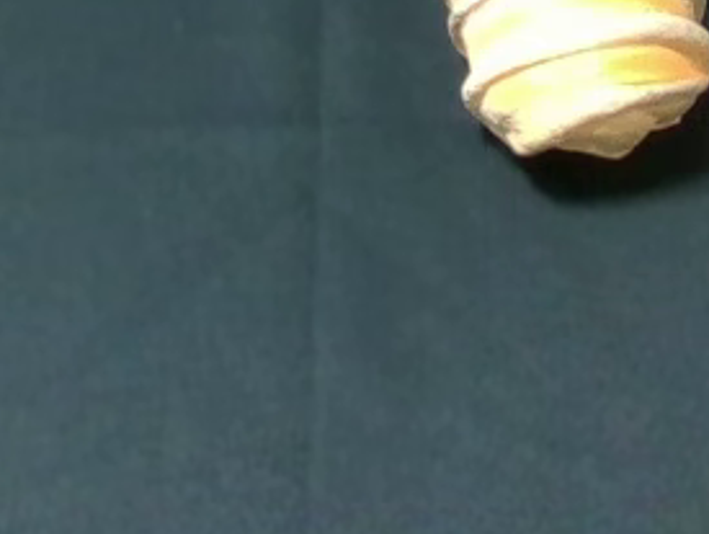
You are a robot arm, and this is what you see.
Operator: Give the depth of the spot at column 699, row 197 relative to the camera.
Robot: 37.6 centimeters
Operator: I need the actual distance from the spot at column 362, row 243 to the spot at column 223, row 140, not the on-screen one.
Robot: 4.6 centimeters
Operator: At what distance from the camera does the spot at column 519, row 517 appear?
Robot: 34.5 centimeters
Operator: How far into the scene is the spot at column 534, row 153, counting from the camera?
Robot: 38.3 centimeters
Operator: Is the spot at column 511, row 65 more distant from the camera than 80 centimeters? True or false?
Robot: False
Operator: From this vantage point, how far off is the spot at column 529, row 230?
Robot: 37.4 centimeters
